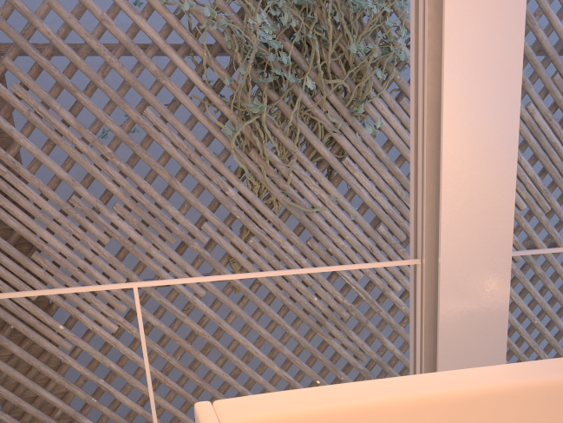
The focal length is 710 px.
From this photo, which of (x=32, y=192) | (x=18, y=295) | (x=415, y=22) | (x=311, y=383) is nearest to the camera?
(x=18, y=295)

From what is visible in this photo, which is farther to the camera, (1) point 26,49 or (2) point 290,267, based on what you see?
(2) point 290,267

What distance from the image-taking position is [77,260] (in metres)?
2.72

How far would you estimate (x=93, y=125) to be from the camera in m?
2.80

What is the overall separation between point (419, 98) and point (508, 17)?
7.6 inches

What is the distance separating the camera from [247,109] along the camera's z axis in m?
2.89

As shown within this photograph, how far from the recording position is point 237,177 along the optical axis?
2903 millimetres

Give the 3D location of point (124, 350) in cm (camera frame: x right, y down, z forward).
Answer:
(-60, 51, 277)

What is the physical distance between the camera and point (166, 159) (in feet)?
9.45

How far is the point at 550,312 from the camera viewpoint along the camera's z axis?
3.36 metres

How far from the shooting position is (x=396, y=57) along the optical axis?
3069 millimetres

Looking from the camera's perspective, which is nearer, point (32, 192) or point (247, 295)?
point (32, 192)

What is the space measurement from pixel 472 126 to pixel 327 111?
1475 millimetres

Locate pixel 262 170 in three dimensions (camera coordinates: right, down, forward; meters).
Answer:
(-0.07, -0.13, 2.92)

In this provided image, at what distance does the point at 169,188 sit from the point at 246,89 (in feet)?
1.49

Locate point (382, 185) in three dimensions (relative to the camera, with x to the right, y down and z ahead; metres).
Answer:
(0.41, -0.09, 3.08)

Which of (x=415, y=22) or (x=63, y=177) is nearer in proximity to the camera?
(x=415, y=22)

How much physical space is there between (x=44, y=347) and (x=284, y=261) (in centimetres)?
97

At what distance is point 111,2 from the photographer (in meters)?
4.21

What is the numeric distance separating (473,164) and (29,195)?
175 cm

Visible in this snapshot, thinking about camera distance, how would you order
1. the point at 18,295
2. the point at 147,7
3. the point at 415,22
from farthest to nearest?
1. the point at 147,7
2. the point at 415,22
3. the point at 18,295

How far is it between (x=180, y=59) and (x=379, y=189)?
88cm

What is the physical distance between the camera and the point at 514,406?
103 centimetres
